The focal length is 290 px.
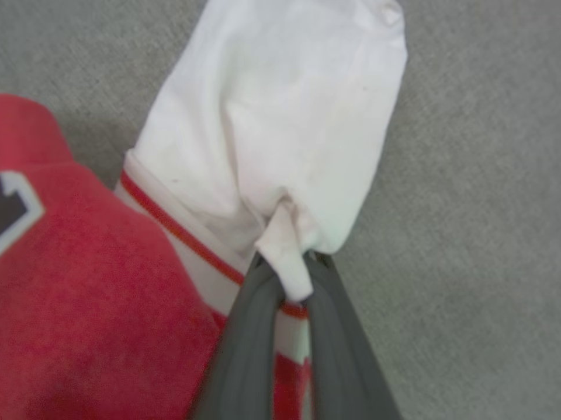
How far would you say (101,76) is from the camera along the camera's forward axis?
0.096 metres

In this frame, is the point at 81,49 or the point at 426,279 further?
the point at 426,279

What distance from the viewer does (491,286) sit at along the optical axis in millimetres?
123

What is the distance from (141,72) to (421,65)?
103 mm

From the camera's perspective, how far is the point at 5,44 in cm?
9.2

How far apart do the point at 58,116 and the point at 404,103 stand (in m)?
0.125

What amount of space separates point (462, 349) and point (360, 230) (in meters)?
0.076

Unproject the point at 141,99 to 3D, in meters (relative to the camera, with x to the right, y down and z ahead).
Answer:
(-0.048, -0.038, 0.098)

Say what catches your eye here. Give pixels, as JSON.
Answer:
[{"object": "garment", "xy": [270, 145]}]

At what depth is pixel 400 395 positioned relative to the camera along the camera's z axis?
125 millimetres

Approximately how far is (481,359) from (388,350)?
0.049 meters

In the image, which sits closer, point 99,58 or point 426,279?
point 99,58

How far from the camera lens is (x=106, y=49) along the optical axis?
0.095 meters

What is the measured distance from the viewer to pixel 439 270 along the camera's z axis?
0.118 m

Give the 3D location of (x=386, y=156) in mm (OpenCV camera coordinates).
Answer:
(41, -21, 109)

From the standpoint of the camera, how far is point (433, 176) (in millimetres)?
113

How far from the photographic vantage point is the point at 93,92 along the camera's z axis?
0.096 m
